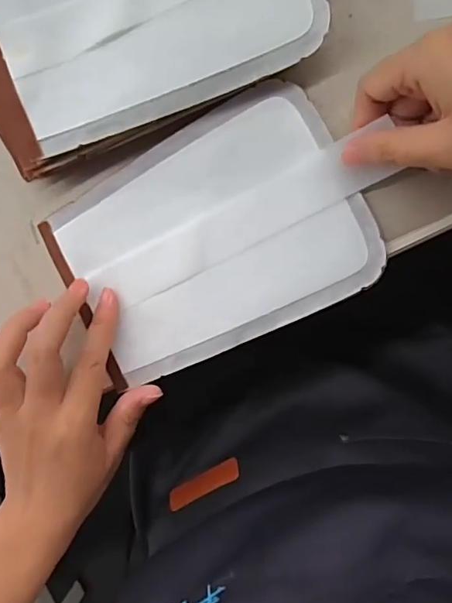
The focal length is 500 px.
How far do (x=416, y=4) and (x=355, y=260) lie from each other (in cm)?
14.9

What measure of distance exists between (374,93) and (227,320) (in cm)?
15.2

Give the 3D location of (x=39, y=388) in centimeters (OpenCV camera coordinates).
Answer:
(-10.7, 4.9, 28.3)

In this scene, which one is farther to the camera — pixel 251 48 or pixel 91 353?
pixel 91 353

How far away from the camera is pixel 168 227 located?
30.9cm

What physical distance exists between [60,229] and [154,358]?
10.3 cm

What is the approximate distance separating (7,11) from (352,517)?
13.37 inches

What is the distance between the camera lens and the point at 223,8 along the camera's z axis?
268 mm

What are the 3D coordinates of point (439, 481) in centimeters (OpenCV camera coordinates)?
(12.6, 10.6, 30.6)

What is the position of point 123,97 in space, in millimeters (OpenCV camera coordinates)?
(-60, -119, 280)

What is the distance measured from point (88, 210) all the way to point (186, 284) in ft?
0.262

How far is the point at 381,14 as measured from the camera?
0.284 m

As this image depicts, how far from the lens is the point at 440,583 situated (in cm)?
21.9

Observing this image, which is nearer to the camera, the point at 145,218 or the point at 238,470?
the point at 145,218

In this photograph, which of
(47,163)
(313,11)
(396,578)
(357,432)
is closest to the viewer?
(396,578)

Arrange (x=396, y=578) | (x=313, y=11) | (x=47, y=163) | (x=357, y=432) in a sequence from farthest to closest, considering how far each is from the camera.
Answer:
(x=357, y=432), (x=47, y=163), (x=313, y=11), (x=396, y=578)

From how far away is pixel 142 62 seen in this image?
275 mm

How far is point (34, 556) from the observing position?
0.313 m

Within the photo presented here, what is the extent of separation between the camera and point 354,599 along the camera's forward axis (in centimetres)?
23.2

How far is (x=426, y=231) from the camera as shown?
294 mm

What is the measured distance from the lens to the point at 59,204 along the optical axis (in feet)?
1.033

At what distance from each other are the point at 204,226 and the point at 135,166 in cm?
5.8

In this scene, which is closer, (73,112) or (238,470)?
(73,112)
